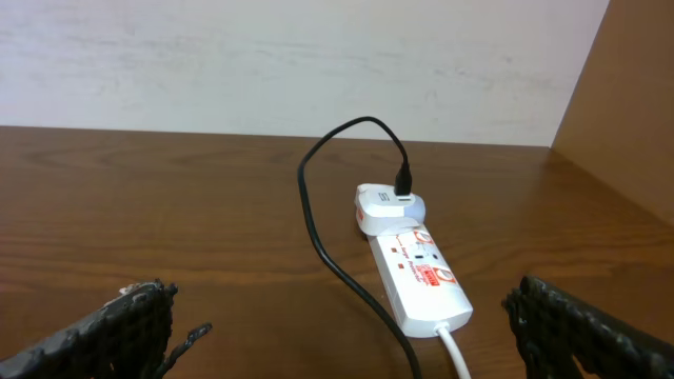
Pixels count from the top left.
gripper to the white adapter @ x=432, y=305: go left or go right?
right
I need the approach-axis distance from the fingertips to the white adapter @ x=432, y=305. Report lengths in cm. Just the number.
14.6
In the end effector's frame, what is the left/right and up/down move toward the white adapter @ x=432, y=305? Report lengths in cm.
right: 8.1; down: 13.6
